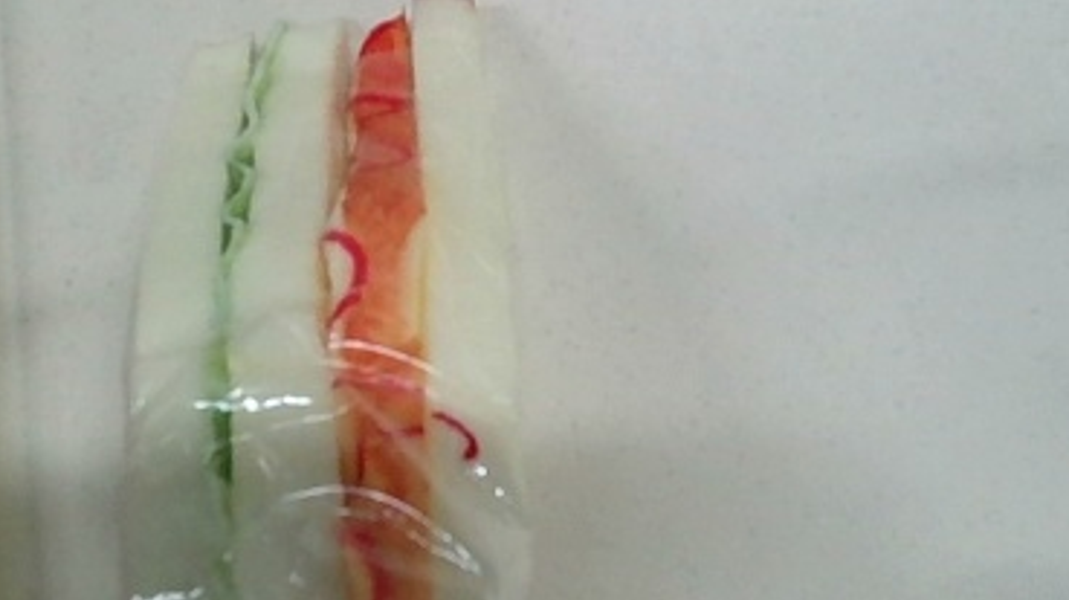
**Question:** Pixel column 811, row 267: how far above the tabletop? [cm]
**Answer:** 0.0 centimetres

